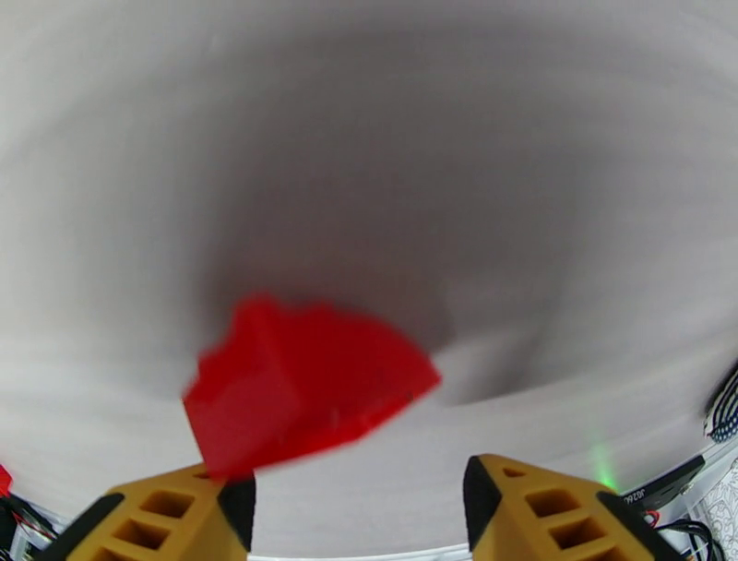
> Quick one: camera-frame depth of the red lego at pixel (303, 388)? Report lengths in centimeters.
5.6cm or so.
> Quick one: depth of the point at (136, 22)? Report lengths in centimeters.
4.9cm or so.
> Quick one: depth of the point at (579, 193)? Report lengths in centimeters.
7.1cm or so.
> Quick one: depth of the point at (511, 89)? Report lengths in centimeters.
6.0cm or so.
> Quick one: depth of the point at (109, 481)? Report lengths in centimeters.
13.6cm or so.
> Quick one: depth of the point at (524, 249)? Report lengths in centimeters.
7.8cm or so.
